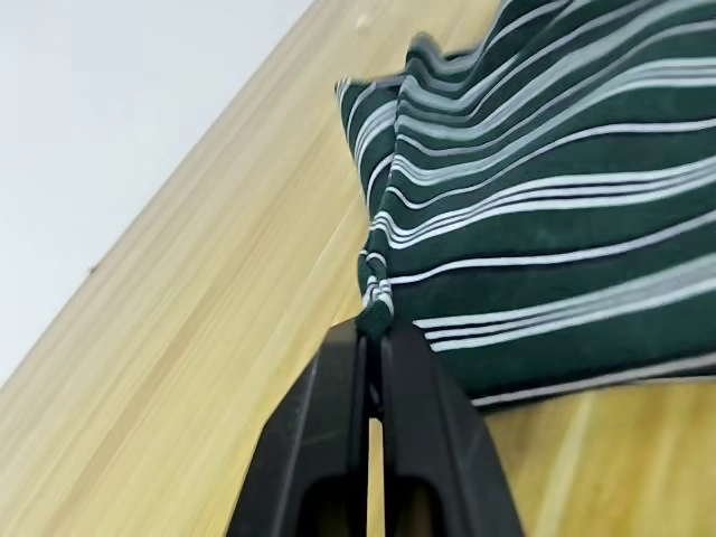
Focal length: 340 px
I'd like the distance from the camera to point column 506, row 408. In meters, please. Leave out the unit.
0.112

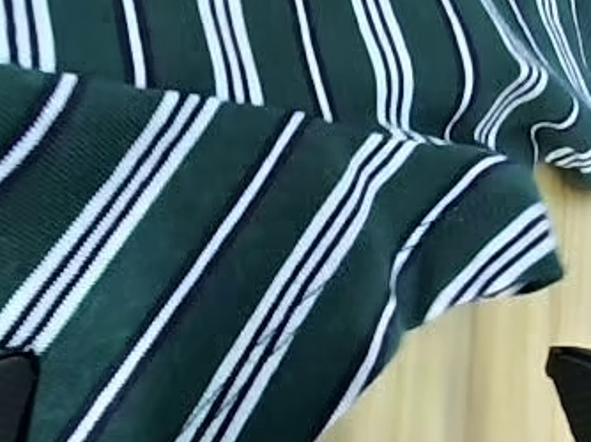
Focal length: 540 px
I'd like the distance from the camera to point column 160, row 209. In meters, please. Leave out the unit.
0.115

